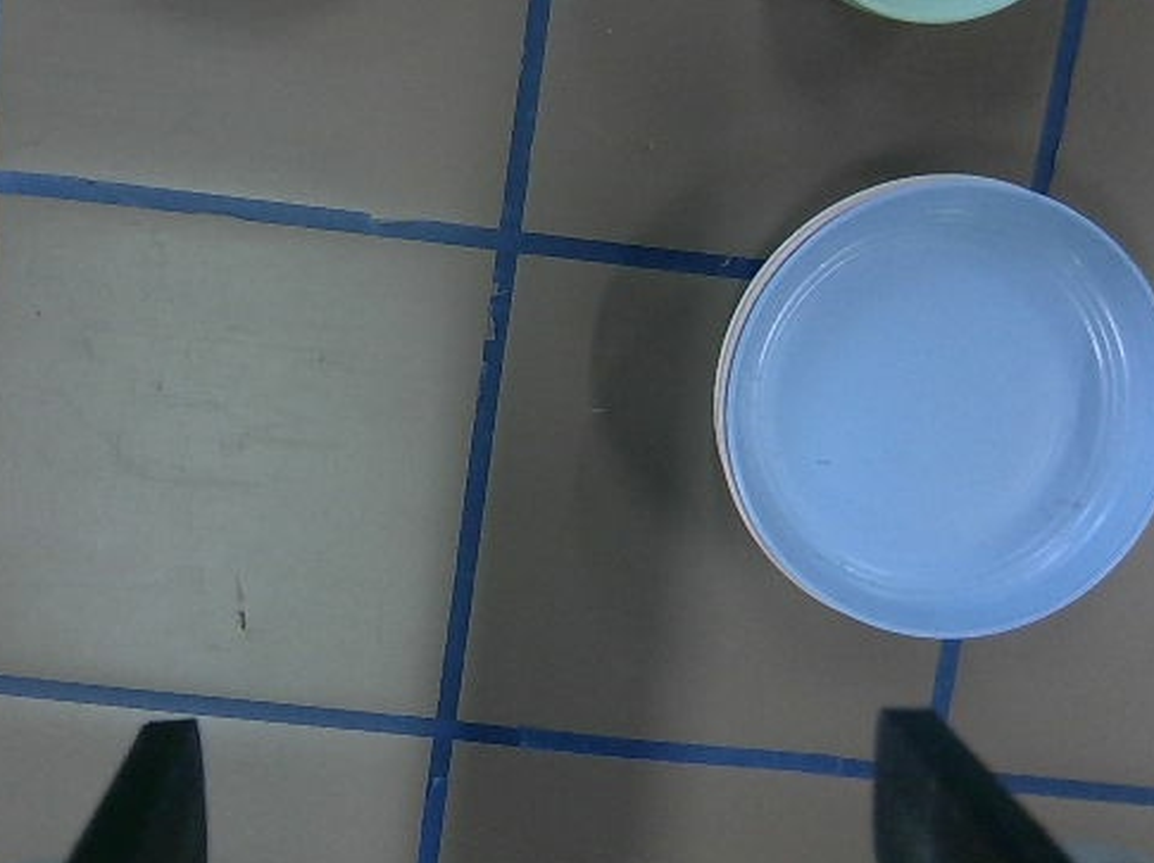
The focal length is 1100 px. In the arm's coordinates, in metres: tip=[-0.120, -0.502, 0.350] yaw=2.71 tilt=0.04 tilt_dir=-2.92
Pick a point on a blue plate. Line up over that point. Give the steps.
Blue plate: at (950, 388)
Going straight down, the gripper lands at: (453, 400)
Offset right in the picture ≈ 0.234 m
Offset up in the picture ≈ 0.001 m
Picture right, in the arm's axes = (cos(yaw), sin(yaw)) = (cos(2.71), sin(2.71)) = (-0.908, 0.418)
Picture up, in the arm's axes = (-sin(yaw), cos(yaw)) = (-0.418, -0.908)
Move = offset right × picture right + offset up × picture up = 0.234 × (-0.908, 0.418) + 0.001 × (-0.418, -0.908) = (-0.213, 0.097) m
Goal = tip + move = (-0.120, -0.502) + (-0.213, 0.097) = (-0.333, -0.405) m
Length of the move = √((-0.213)² + 0.097²) = 0.234 m
Lined up before the move (within 0.02 m)? 0.234 ≥ 0.02, so no
